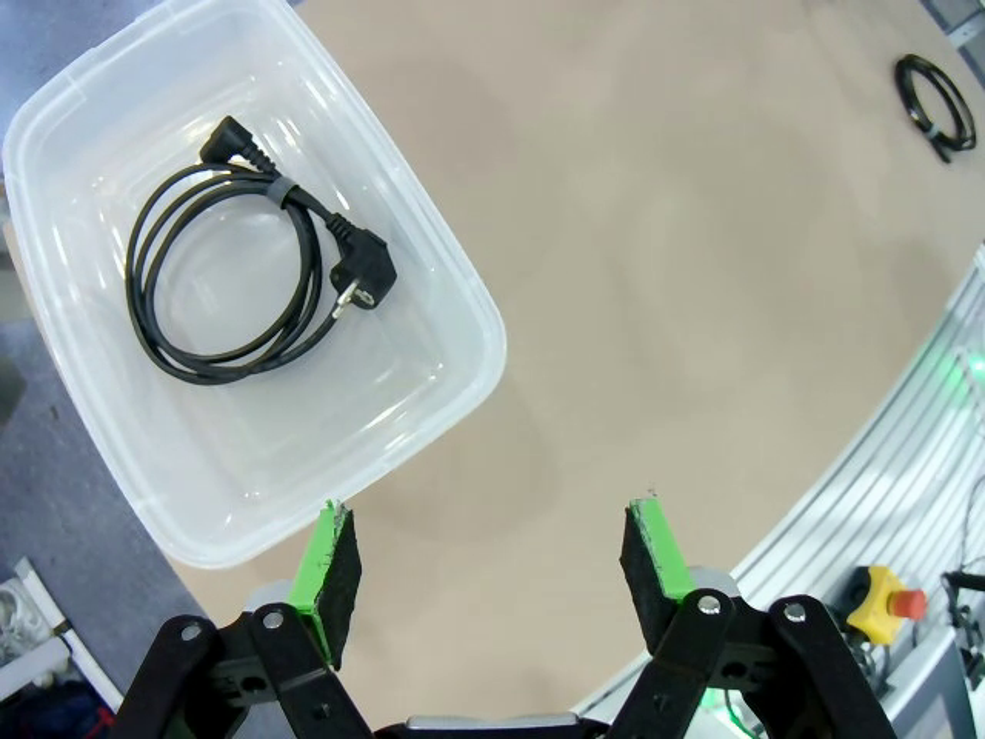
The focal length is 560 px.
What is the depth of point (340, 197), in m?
0.377
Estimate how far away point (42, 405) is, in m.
1.115
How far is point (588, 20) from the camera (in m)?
0.429
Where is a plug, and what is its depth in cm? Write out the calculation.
Location: (363, 276)
Endpoints: (360, 228), (365, 308)
Apparent size = √((365 − 360)² + (308 − 228)²) = 80 px
Physical size ≈ 5.1 cm
Depth = focal length × physical size / apparent size = 560 × 5.1 / 80 = 35.7 cm
